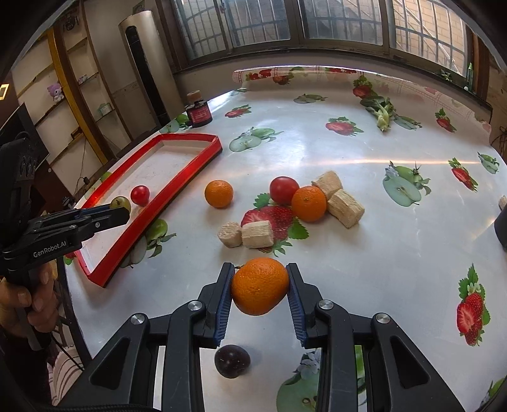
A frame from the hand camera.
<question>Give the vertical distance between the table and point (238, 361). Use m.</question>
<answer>0.022 m.</answer>
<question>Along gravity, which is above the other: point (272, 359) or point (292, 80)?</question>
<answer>Point (292, 80).</answer>
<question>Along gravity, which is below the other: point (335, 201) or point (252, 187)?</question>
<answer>Point (252, 187).</answer>
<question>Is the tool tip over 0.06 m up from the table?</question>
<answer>No.</answer>
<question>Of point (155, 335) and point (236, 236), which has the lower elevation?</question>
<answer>Point (236, 236).</answer>
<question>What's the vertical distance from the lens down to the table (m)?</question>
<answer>0.170 m.</answer>
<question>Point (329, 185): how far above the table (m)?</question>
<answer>0.024 m.</answer>
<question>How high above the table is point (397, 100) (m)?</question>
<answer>0.021 m.</answer>
